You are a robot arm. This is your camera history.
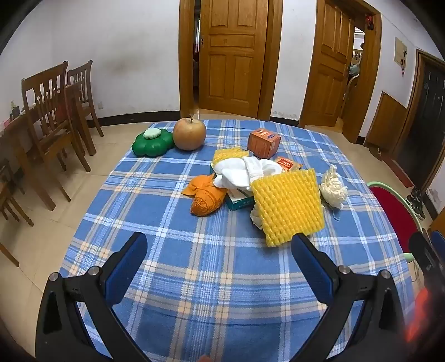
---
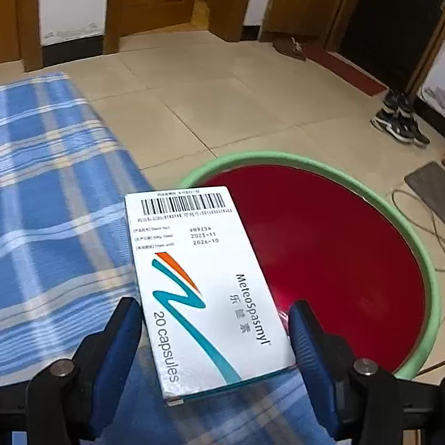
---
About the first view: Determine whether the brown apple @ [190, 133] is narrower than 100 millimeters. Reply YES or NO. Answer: YES
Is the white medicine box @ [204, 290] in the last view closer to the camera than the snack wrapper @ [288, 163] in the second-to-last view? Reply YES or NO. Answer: YES
